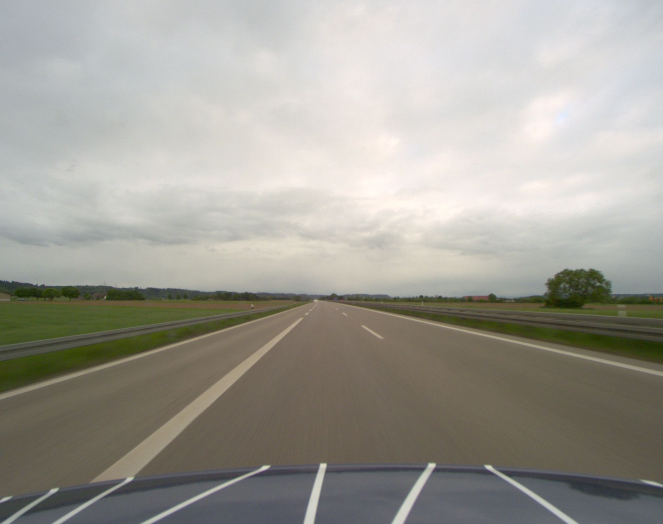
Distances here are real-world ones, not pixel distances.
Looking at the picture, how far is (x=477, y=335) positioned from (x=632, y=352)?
5475mm

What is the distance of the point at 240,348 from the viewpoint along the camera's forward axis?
11.1 meters

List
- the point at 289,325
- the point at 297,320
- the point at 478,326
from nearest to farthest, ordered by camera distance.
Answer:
the point at 478,326
the point at 289,325
the point at 297,320

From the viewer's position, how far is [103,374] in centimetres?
735

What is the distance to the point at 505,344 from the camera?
1060 cm

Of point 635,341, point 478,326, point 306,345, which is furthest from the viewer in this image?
point 478,326

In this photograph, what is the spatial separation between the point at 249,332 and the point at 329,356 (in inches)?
343

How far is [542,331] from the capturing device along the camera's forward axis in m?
11.0

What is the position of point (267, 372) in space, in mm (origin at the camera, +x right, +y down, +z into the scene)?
(-1516, 2572, 7222)

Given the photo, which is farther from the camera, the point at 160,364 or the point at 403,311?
the point at 403,311

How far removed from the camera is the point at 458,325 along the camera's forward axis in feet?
57.2

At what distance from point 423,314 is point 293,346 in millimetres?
17176

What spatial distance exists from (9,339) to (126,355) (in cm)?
1224

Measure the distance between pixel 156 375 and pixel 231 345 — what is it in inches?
181

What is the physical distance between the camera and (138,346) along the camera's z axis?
10.5 m

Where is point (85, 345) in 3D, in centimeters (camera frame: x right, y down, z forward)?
(-664, 224, 831)

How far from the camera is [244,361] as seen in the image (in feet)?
27.8

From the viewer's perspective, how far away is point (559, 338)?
35.9ft

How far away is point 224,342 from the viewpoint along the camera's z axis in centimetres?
1257

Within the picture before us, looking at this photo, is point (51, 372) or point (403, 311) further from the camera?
point (403, 311)

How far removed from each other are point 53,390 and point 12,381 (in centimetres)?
88

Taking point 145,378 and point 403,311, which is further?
point 403,311

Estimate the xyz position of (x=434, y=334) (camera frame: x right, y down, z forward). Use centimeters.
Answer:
(440, 315, 1366)
